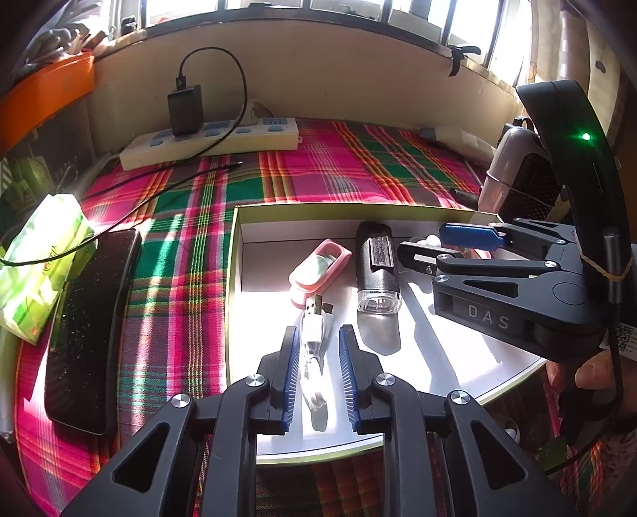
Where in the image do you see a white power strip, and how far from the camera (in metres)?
[262, 140], 0.270 metres

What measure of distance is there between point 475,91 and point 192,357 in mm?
665

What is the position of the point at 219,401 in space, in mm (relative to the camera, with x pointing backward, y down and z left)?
(-72, 46, 34)

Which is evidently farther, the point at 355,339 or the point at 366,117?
the point at 366,117

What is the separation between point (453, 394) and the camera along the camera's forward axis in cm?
6.6

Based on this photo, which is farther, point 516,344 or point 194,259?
point 194,259

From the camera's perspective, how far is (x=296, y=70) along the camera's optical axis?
1.016 feet

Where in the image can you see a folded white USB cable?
(315, 338)

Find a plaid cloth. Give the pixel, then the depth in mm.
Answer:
[191,247], 172 mm

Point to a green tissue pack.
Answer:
(41, 285)

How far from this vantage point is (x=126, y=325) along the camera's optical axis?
0.412 feet

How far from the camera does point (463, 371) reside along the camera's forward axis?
134mm

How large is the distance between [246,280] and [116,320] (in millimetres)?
96

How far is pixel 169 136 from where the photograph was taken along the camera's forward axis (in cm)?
25.8

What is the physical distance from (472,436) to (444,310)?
63 millimetres

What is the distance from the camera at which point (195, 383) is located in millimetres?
114

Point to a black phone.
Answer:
[88,330]

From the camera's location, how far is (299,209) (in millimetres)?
162

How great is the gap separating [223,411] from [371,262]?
0.401ft

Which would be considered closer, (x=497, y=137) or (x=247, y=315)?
(x=247, y=315)

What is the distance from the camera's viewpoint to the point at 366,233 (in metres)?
0.17

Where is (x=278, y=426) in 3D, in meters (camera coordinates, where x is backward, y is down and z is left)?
(-0.065, 0.049, 0.012)

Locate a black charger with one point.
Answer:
(185, 109)
